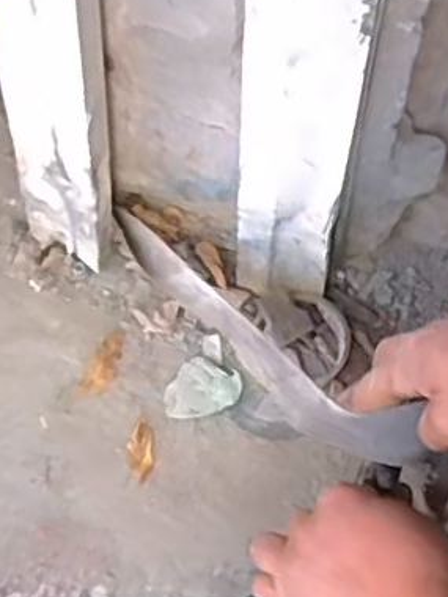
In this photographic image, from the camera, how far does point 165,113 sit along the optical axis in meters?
0.730

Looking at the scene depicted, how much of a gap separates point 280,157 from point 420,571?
0.309 metres

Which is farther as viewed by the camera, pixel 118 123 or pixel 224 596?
pixel 118 123

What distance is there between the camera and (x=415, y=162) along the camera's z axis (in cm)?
70.2

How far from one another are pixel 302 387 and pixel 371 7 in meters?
0.239

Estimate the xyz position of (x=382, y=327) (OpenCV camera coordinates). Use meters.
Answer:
(0.135, 0.025, 0.787)

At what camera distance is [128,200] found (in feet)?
2.750

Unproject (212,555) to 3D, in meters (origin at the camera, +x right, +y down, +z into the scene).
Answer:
(-0.009, 0.198, 0.696)

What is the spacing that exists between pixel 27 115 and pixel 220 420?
0.290 meters

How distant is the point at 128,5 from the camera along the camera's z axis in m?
0.646

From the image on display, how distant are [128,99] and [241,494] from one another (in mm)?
328

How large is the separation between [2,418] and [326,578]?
1.131 ft

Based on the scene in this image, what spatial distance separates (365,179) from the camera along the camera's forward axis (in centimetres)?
71.6

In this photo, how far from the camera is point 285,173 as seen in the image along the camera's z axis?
67.0 cm

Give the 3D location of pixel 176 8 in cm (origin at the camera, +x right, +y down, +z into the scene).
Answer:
(-3.3, -20.1, 63.2)

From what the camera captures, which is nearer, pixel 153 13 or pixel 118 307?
pixel 153 13

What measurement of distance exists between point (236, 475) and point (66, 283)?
237 millimetres

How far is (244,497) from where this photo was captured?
0.719m

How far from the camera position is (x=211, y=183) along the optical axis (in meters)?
0.785

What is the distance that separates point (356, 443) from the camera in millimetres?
594

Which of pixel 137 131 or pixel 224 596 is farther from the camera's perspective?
pixel 137 131
